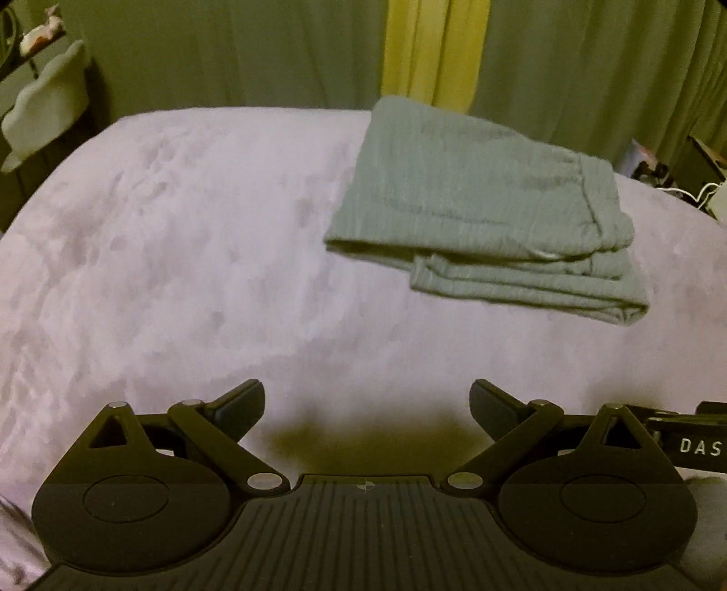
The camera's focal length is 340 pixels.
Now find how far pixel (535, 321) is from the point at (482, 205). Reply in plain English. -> The distance of the point at (482, 205) from pixel (535, 321) is about 12.5 centimeters.
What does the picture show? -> A folded grey-green cloth lies on a pale, pinkish covered surface, with a black gripper in the foreground.
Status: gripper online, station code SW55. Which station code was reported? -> SW55
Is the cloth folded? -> Yes, it's folded.
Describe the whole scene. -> A black gripper with two open fingers points toward a wide, pale pinkish surface that looks like a bed. A folded grey-green cloth lies near the far edge. Behind it hang green curtains with a yellow strip, and there are some partly visible items at the sides.
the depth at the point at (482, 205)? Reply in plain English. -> The point at (482, 205) appears at a camera distance of 30.7 centimeters.
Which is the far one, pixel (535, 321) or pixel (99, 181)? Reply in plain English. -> Of pixel (535, 321) and pixel (99, 181), the more remote from the camera is pixel (99, 181).
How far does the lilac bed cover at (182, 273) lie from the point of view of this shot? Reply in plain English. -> Relative to the camera, the lilac bed cover at (182, 273) sits at a depth of 31.8 centimeters.
